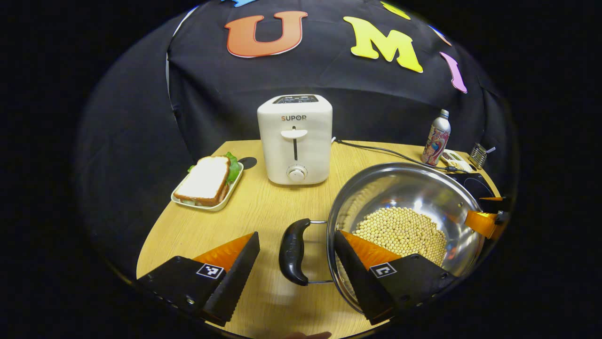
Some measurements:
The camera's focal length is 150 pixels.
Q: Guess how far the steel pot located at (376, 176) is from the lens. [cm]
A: 19.8
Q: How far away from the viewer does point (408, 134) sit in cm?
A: 51.3
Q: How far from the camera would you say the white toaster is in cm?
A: 21.3
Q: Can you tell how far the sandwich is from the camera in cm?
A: 23.3
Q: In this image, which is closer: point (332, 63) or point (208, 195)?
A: point (208, 195)
